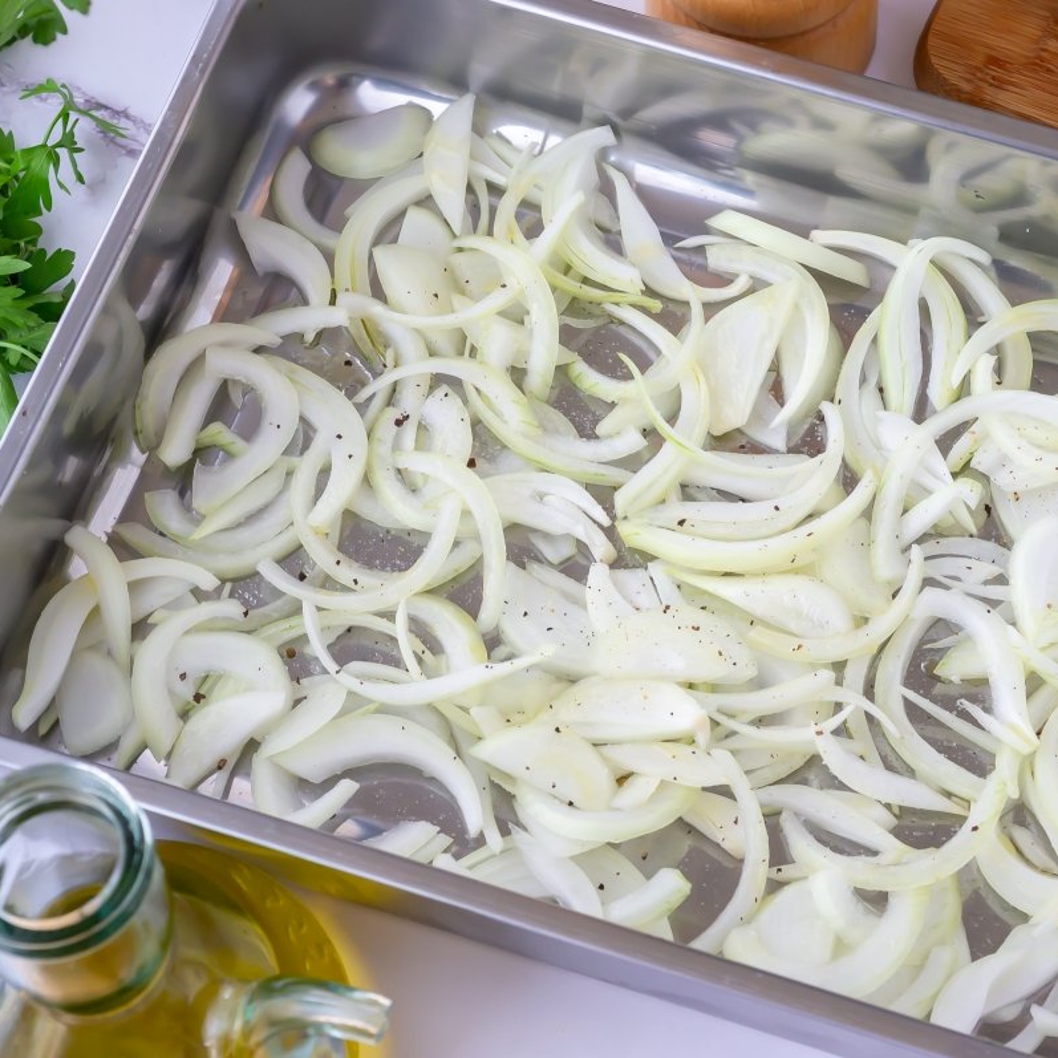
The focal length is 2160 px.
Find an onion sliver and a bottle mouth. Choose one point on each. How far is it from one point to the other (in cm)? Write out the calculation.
Onion sliver: at (385, 749), depth: about 60.0 cm
Bottle mouth: at (52, 860), depth: about 46.2 cm
Offset across the image: about 5.0 cm
Depth offset = 60.0 - 46.2 = 13.8 cm
Distance = sqrt(offset across the image^2 + depth offset^2) = sqrt(5.0^2 + 13.8^2) = 14.7 cm
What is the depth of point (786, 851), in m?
0.598
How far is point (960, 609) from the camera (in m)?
0.615
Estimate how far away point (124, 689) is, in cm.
60.6
